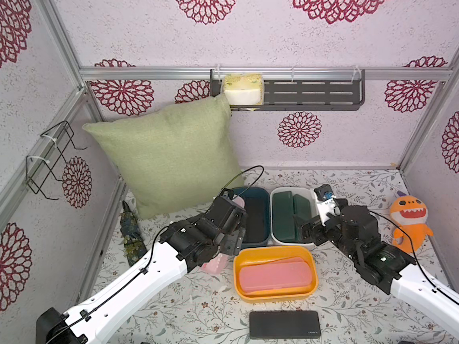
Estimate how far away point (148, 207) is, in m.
1.048
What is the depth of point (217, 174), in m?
0.992
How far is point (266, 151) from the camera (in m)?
1.231
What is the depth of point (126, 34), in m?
0.871
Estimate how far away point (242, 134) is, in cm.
116.3
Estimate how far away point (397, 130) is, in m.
1.154
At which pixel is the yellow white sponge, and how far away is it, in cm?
(240, 88), 91.7 cm
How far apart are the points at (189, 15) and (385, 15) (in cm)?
55.6
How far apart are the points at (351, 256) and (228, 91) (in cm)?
61.4
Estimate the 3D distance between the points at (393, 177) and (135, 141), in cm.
99.2
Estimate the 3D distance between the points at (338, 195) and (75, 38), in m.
1.021
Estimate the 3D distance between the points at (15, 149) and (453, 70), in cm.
125.9
